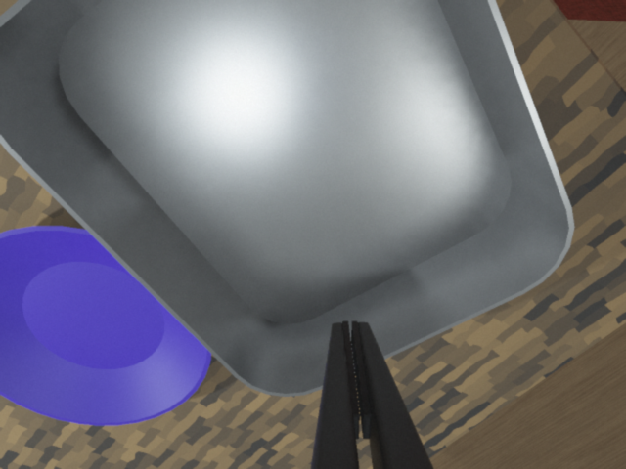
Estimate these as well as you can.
In the gripper frame, where vertically is the bin at x=290, y=164 compared with the gripper's line of pointing? Tell me briefly.
=> 0.8 centimeters up in the tool frame.
how far left-right is the bin at x=290, y=164 relative to the hand
Tell me briefly.
=> Just about 2.4 centimeters left.
In the direction the fingers point, how far is the bin at x=290, y=164 ahead of the jaws? Tell me briefly.
=> Approx. 14.2 centimeters.
distance left right from fingers to the spot at x=42, y=425? Tell me briefly.
=> Around 23.9 centimeters left.
How far in the gripper's pointing direction does the plate at x=87, y=333 lie beyond the fingertips? Tell me briefly.
=> 13.6 centimeters or so.
If the gripper were to line up with the plate at x=87, y=333, would it shift left or right? Tell me briefly.
=> Easy: left.
What distance is the spot at x=42, y=425 from the camera at? Tell me briefly.
=> Around 36.3 centimeters.
